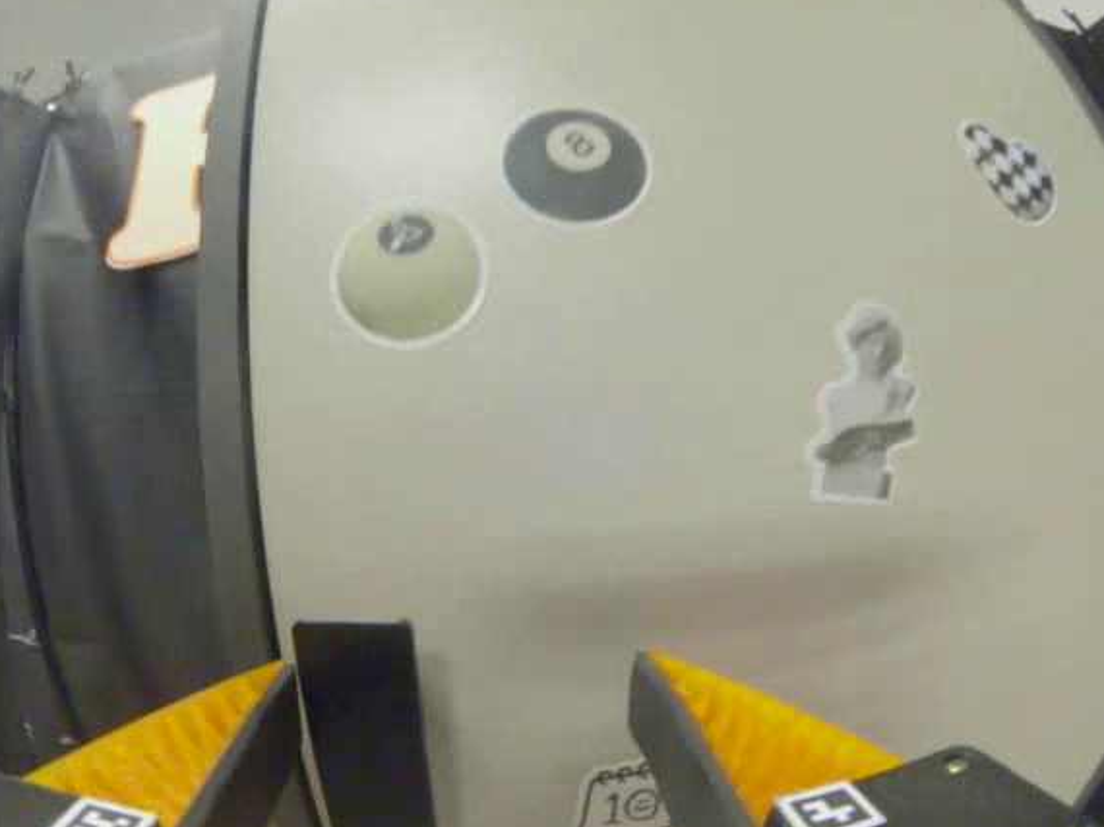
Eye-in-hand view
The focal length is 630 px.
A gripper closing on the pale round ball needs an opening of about 3.7 cm.
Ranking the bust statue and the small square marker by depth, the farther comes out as the bust statue.
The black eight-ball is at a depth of 15.1 cm.
